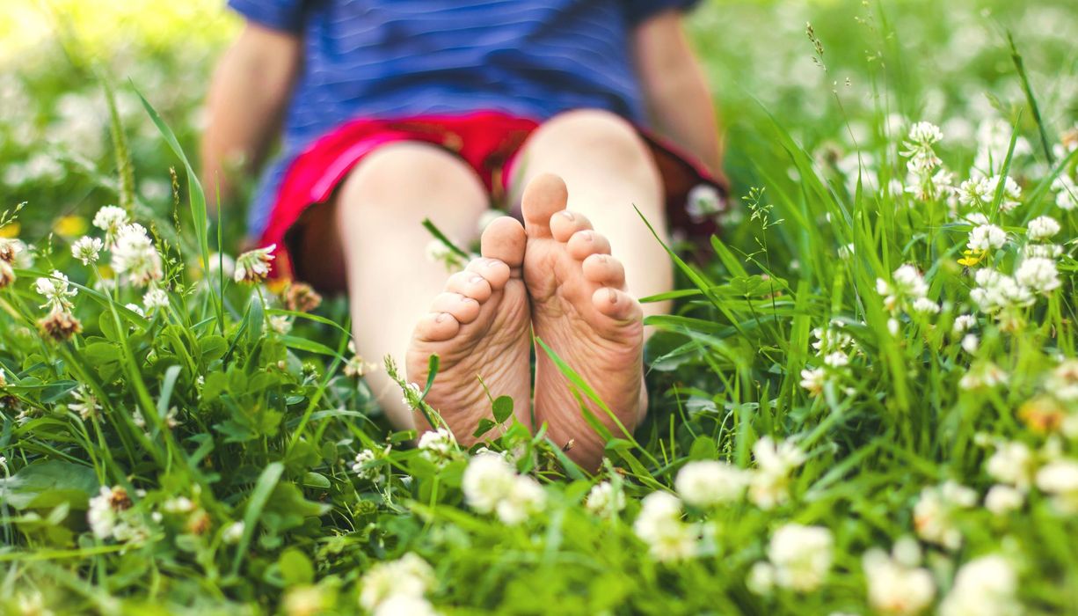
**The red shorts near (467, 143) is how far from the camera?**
Around 1.073 m.

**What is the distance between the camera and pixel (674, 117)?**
Around 1.256 m.

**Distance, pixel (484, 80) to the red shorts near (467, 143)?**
Around 0.082 m.

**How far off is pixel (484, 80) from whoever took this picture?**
Around 1.130 m.

